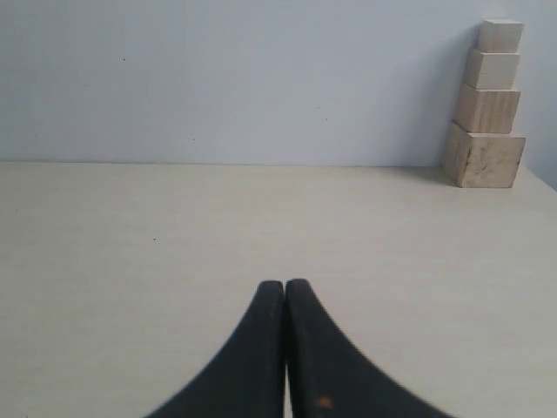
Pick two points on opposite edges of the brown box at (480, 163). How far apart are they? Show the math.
True span ≈ 7.9 cm
Edge pixels: (476, 186), (487, 134)
Span in pixels = √((487 - 476)² + (186 - 134)²) = 53 px
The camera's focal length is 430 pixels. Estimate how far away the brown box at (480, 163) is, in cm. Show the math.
Distance = focal length · true span / span in pixels = 430 · 7.9 / 53 = 64.1 cm
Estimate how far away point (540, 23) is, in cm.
60.3
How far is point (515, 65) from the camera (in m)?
0.582
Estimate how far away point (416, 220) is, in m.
0.556
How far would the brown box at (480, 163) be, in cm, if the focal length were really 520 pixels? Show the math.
Distance = focal length · true span / span in pixels = 520 · 7.9 / 53 = 77.5 cm
